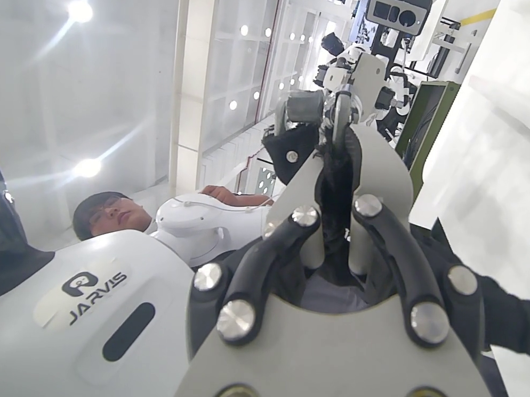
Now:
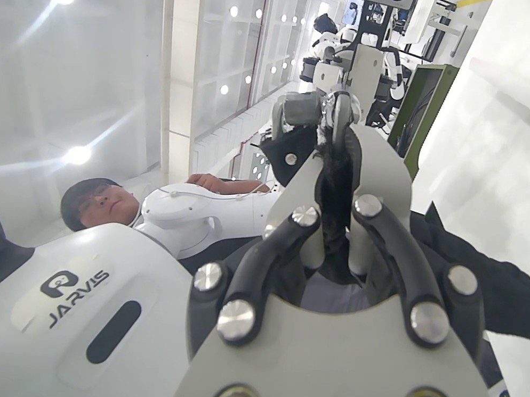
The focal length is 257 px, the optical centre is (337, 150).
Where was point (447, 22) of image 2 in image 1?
[451, 40]
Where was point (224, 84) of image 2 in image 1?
[233, 100]
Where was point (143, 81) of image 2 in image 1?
[155, 96]
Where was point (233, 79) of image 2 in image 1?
[242, 94]
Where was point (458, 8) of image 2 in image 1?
[462, 26]
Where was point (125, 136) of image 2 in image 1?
[135, 149]
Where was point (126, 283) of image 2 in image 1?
[142, 285]
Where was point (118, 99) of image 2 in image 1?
[130, 113]
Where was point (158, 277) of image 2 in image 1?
[172, 281]
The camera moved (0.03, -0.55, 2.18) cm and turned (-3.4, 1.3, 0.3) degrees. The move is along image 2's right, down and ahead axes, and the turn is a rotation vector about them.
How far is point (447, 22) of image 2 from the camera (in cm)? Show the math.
Same point in image 1: (451, 40)
Lens distortion: small
With the camera's turn undone = (451, 40) rotated by (3.4, -1.3, -0.3) degrees = (447, 22)
Shift in x = 447 - 447 = 0 px, too small to triangulate
Depth ≈ 287.2 cm
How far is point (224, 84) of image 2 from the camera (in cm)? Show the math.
Same point in image 1: (233, 100)
Lens distortion: small
With the camera's turn undone = (233, 100) rotated by (3.4, -1.3, -0.3) degrees = (224, 84)
Shift in x = 224 - 224 = 0 px, too small to triangulate
Depth ≈ 545.0 cm
